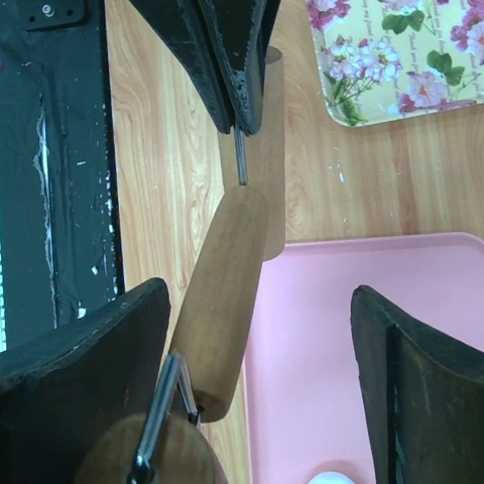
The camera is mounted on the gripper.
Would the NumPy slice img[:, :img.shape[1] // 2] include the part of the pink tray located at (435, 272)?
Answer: No.
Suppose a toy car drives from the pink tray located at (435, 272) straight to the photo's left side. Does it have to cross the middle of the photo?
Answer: Yes.
